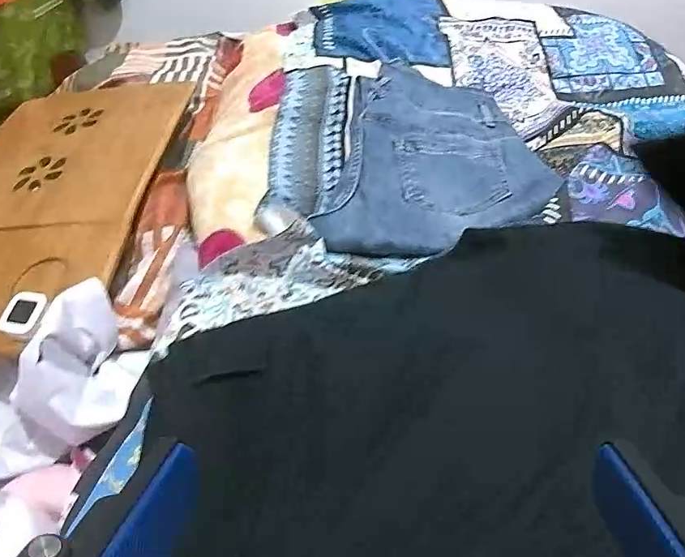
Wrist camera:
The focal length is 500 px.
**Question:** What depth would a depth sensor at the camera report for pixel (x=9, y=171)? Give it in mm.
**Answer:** 542 mm

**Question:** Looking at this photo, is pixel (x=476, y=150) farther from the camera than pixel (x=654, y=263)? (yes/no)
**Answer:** yes

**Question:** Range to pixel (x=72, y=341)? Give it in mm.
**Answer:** 353 mm

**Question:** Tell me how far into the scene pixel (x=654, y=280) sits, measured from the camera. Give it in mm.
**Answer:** 262 mm

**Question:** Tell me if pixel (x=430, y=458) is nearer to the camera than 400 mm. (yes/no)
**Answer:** yes

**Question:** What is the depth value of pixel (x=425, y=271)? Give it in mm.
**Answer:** 328 mm

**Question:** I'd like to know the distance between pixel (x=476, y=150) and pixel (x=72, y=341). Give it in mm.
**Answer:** 452 mm

